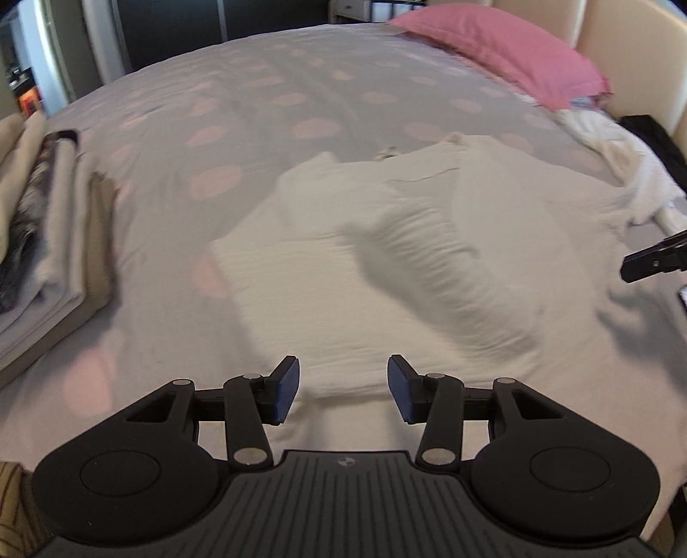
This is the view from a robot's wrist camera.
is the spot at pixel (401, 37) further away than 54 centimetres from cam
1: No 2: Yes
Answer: 2
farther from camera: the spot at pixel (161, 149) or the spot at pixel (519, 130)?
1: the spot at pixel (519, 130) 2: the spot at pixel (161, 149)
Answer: 1
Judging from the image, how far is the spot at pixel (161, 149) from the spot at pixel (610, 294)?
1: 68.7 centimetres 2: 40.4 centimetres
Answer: 1
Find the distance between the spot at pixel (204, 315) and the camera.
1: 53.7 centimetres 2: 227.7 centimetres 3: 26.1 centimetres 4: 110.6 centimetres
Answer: 3
